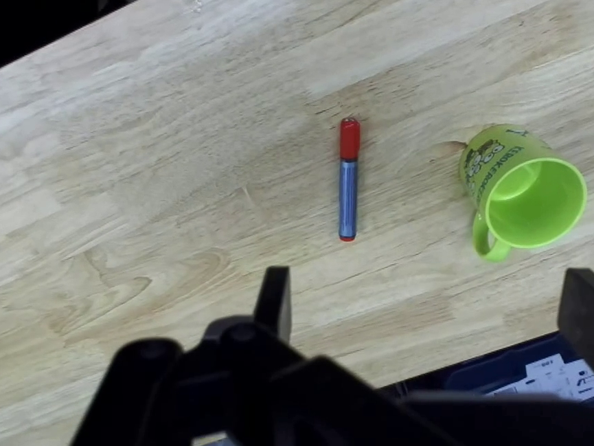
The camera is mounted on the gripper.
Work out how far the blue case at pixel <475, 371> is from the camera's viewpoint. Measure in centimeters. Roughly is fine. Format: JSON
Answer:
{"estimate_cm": 91}
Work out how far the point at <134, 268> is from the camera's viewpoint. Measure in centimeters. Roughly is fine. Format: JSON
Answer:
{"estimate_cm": 57}
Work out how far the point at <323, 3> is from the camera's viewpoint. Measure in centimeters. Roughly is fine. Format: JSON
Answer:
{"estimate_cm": 44}
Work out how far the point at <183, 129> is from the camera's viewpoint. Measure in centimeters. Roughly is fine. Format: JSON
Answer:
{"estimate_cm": 50}
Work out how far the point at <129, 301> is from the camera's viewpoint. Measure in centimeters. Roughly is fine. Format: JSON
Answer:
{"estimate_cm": 60}
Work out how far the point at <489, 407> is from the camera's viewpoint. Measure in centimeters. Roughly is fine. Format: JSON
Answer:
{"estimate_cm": 9}
